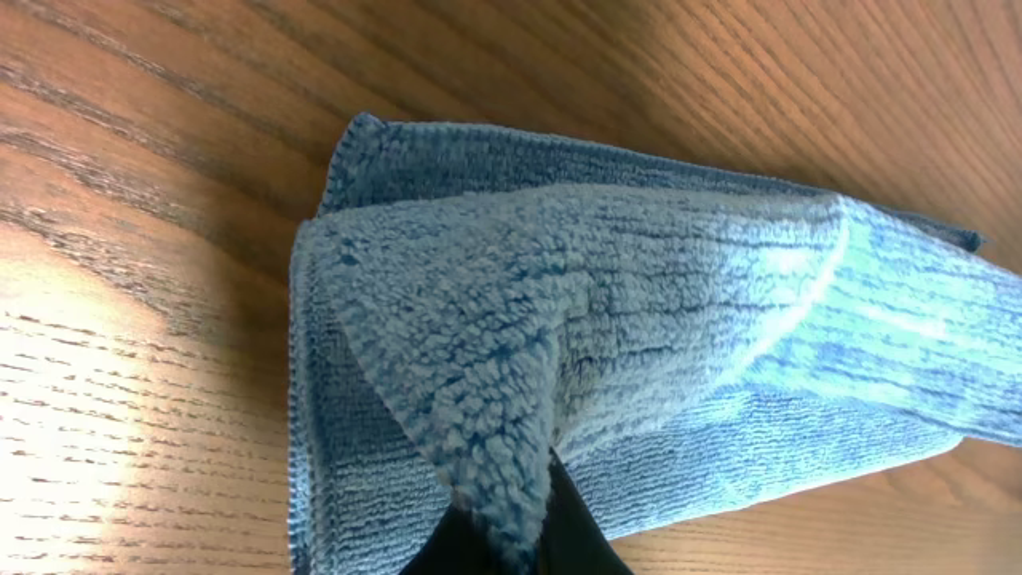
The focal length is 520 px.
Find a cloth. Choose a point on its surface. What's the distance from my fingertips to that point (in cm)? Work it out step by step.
Where the fingertips would meet: pixel (509, 472), depth: about 9.5 cm
Cloth: pixel (736, 333), depth: about 14.1 cm
Forward = object depth - fingertip depth = 14.1 - 9.5 = 4.6 cm
Right of the fingertips: about 6.2 cm
Down from the fingertips: about -2.2 cm
Total distance = sqrt(forward^2 + right^2 + down^2) = sqrt(4.6^2 + 6.2^2 + (-2.2)^2) = 8.0 cm
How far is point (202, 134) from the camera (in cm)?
10.1
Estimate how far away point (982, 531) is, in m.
0.363
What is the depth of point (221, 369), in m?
0.112
